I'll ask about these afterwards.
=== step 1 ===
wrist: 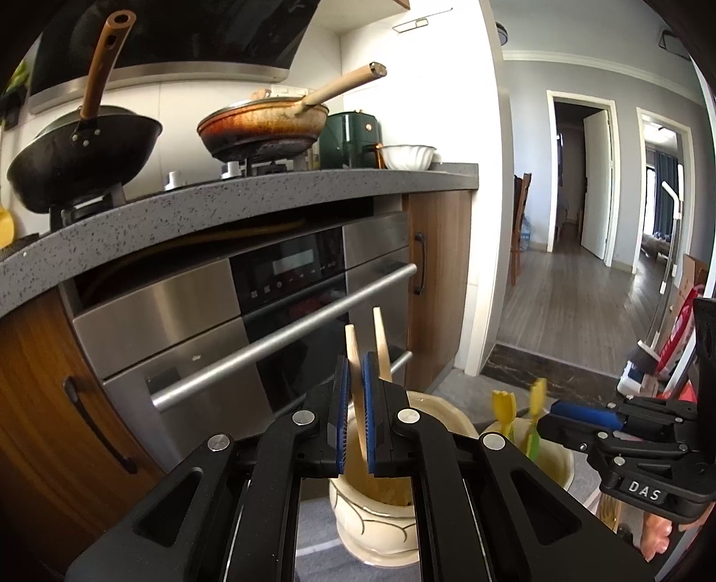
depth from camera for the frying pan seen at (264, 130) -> 45.0 centimeters
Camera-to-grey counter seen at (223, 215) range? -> 24.3 centimeters
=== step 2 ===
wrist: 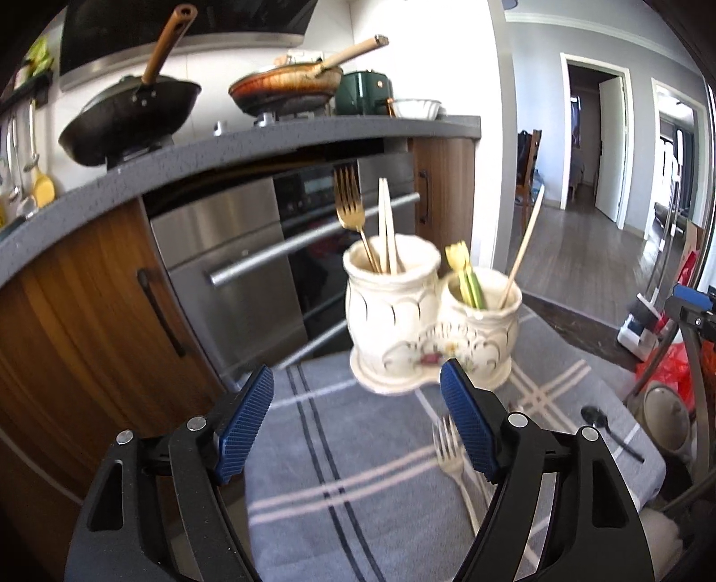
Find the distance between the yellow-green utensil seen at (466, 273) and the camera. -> 26.1 centimeters
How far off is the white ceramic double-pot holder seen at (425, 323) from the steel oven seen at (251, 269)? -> 25.8 centimeters
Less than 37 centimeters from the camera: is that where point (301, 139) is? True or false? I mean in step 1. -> false
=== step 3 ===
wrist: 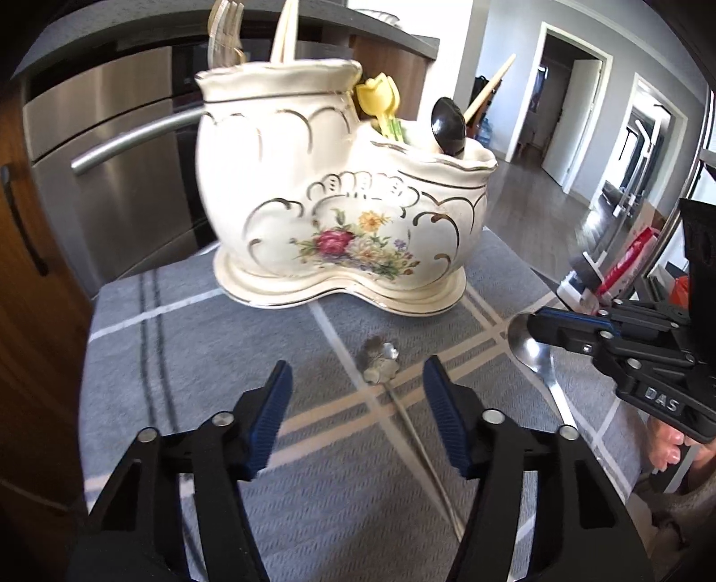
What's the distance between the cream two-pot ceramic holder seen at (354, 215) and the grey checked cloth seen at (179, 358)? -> 13.8 centimeters
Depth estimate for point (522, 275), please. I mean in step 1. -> 208.5 centimeters
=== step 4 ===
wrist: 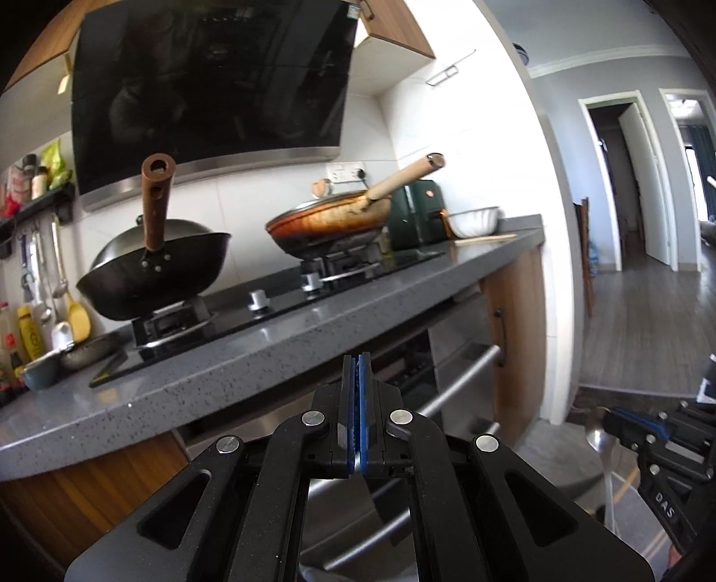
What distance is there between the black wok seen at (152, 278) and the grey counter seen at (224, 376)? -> 23.2 centimeters
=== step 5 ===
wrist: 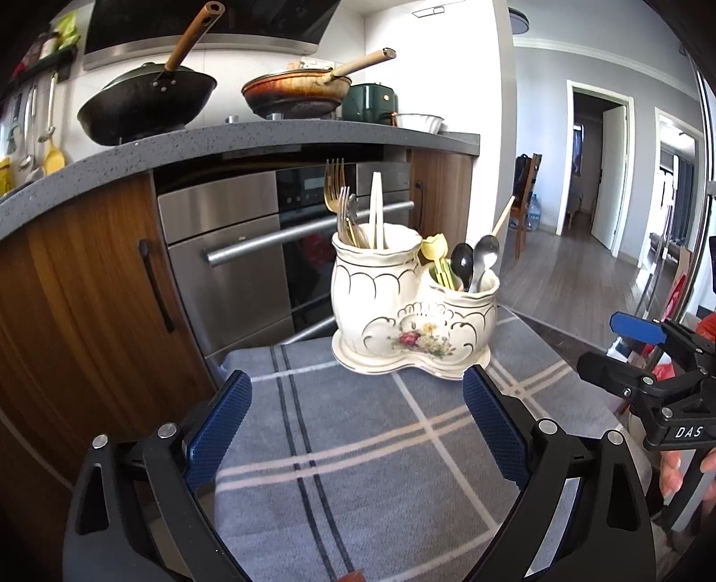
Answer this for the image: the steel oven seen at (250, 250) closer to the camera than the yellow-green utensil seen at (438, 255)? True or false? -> false
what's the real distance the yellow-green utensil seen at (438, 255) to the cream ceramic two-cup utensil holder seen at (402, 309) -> 7.7 centimeters
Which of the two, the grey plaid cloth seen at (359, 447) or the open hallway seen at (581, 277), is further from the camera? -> the open hallway
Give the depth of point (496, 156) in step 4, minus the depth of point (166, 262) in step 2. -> 46.7 centimeters
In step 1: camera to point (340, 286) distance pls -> 44.8 centimeters
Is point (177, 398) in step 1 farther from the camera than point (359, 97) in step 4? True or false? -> false
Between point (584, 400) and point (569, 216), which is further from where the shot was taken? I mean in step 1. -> point (569, 216)
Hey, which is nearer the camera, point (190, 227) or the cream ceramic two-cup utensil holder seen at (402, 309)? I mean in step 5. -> the cream ceramic two-cup utensil holder seen at (402, 309)
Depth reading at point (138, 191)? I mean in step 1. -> 54.3 centimeters
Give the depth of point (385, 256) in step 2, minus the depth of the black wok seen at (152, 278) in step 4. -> -7.1 centimeters
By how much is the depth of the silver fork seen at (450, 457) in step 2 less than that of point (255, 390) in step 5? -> 6.2 centimeters
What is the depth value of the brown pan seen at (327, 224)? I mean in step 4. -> 53.7 centimeters
